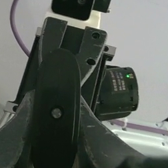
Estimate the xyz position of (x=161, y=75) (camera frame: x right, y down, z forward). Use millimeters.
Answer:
(214, -27, 831)

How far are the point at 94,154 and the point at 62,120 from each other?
0.065 ft

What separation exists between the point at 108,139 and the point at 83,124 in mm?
14

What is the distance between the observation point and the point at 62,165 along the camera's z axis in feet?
0.308

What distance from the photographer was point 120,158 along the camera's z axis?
7.3 centimetres

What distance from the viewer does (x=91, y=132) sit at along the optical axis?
0.095m

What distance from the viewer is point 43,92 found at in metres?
0.091

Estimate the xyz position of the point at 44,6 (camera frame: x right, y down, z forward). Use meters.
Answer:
(-0.107, -0.208, 0.753)

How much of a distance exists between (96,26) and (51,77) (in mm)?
216

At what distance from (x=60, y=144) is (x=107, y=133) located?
16mm

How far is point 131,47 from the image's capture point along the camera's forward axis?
2.622 feet

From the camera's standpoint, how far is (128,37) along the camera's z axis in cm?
78.9

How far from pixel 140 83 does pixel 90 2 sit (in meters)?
0.579

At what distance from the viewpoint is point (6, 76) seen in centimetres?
82.7

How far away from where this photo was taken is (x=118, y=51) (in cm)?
80.4

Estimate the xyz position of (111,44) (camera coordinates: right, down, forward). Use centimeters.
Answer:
(7.4, -11.0, 79.6)

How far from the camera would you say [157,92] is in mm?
852
